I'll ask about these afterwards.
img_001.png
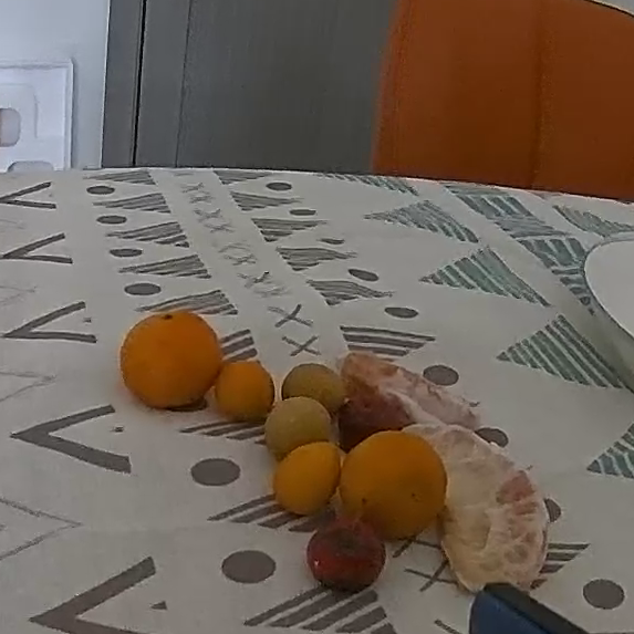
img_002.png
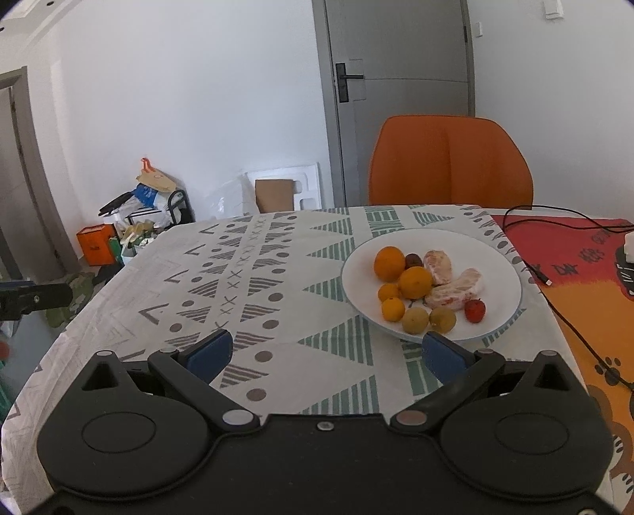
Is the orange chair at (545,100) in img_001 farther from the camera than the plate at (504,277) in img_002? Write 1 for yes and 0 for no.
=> 1
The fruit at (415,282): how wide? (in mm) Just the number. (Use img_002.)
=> 40
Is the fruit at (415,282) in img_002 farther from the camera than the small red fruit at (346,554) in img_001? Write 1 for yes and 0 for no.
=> 1
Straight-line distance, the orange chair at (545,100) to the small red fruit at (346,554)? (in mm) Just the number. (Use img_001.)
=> 810
